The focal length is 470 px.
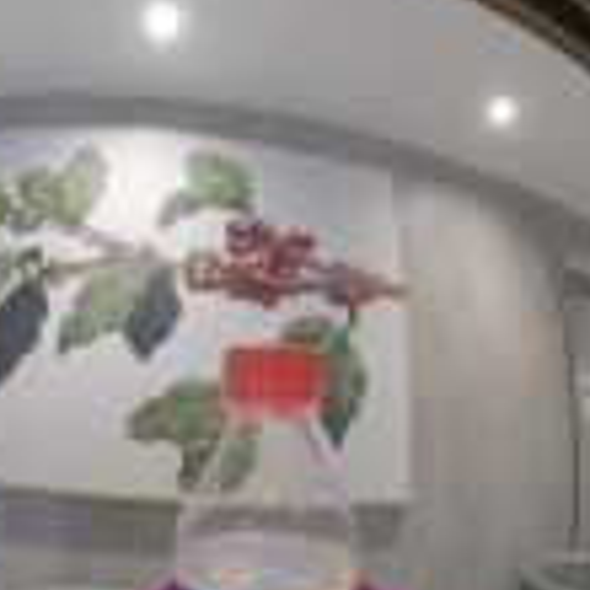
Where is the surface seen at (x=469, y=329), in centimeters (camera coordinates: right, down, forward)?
(66.2, 10.9, 170.0)

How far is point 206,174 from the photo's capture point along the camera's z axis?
1566mm

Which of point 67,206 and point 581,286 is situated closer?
point 67,206

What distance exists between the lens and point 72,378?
1.185 m

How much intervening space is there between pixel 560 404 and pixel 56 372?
1.901m

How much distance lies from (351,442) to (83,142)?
136.0 cm

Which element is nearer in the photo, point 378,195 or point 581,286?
point 378,195

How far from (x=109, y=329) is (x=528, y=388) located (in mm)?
1553

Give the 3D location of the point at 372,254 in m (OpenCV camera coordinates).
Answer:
(0.271, -0.147, 1.630)

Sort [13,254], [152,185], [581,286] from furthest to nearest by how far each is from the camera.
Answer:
[581,286] > [152,185] > [13,254]

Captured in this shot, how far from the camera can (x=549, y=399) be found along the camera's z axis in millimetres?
1723

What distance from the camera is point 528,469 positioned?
5.137 ft

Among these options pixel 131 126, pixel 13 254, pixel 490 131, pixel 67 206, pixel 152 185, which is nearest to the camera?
pixel 13 254

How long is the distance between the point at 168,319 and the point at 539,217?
1.845m

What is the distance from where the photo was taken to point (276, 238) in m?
1.539

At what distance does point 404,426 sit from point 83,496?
3.252ft

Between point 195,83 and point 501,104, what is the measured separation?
1203 mm

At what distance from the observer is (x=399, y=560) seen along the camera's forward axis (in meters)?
1.291

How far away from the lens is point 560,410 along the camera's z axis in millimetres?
1723

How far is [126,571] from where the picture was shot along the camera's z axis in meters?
1.058

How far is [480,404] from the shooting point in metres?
1.593

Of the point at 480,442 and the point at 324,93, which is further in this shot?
the point at 324,93

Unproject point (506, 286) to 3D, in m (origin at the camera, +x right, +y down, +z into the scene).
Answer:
(0.894, -0.070, 1.854)
